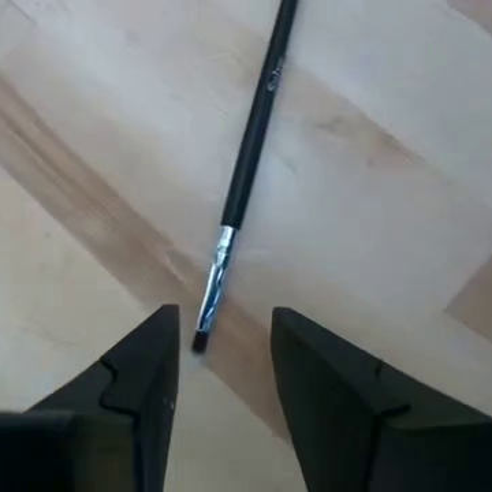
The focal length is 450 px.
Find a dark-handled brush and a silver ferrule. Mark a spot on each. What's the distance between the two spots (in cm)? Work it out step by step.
Dark-handled brush: at (271, 74), depth ≈ 13.7 cm
Silver ferrule: at (228, 233), depth ≈ 13.2 cm
Difference in the image plane ≈ 5.1 cm
Depth difference = 13.7 − 13.2 = 0.5 cm
Total distance = √(difference in the image plane² + depth difference²) = √(5.1² + 0.5²) = 5.1 cm
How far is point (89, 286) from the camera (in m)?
0.135
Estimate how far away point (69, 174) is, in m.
0.142
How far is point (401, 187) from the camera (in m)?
0.129
